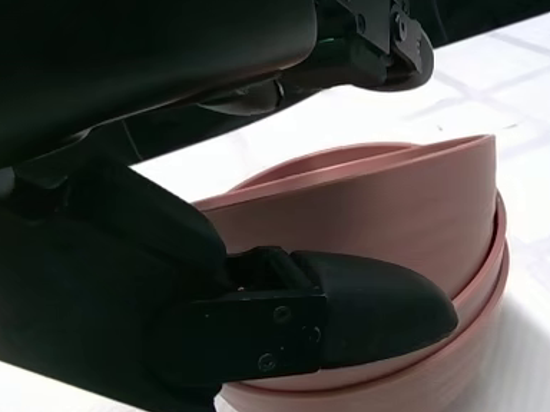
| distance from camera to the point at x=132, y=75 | 2.8 in |
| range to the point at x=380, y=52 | 5.1 in |
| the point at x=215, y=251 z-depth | 4.1 in |
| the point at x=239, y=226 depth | 5.4 in |
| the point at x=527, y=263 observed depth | 10.1 in |
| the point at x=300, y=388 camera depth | 6.2 in |
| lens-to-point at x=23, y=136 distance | 2.6 in |
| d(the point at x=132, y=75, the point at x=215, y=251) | 1.6 in |
